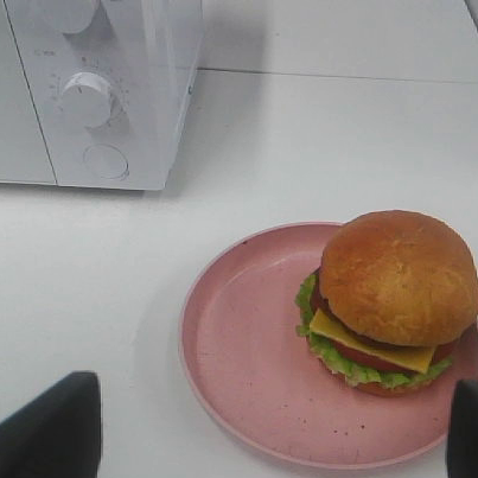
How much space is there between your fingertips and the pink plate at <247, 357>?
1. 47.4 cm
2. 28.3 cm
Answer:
2. 28.3 cm
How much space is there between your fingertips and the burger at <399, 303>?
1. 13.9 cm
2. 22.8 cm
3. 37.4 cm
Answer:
2. 22.8 cm
